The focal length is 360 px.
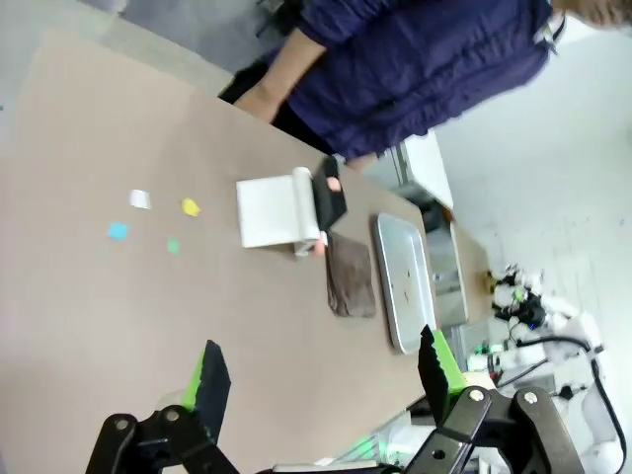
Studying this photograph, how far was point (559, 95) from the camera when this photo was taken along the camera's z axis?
8.071 feet

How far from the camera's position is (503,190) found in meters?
3.707

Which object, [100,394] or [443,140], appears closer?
[100,394]

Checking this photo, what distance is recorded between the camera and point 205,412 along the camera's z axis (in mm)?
105

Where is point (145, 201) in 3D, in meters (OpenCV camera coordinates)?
(-0.214, -0.065, 0.391)

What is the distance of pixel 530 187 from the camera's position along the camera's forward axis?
3.495 m

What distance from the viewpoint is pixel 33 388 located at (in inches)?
9.26

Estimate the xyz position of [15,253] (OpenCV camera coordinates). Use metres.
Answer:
(-0.292, -0.003, 0.249)

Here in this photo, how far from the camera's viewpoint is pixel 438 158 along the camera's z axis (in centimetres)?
182.2

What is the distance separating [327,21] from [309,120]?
0.240 m

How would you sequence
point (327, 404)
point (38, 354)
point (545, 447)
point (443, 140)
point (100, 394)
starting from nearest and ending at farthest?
point (545, 447) → point (38, 354) → point (100, 394) → point (327, 404) → point (443, 140)

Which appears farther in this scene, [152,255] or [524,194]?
[524,194]

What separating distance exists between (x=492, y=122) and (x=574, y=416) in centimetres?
307.6

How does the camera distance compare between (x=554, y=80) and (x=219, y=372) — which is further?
(x=554, y=80)

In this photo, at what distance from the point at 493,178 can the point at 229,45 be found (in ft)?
10.437

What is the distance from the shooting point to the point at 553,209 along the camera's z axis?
3.316 meters

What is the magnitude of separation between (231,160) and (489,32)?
53.9 cm

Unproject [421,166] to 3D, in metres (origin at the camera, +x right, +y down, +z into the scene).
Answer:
(0.421, -0.384, 1.455)

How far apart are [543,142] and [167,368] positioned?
3.976 meters

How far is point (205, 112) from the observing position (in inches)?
19.71

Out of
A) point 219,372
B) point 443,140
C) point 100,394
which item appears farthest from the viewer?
point 443,140

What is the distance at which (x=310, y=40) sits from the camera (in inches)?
23.56

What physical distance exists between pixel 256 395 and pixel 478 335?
2.332 meters
